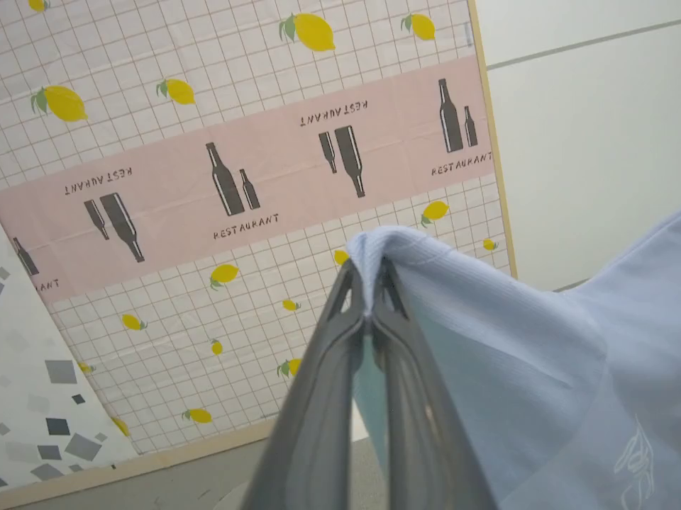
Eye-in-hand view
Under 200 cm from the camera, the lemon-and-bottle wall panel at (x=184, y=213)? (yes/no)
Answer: Yes.
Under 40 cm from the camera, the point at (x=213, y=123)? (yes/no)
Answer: No.
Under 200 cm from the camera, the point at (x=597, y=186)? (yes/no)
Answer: Yes.
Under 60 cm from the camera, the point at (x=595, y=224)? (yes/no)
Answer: No.
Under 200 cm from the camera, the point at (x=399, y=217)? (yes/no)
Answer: Yes.
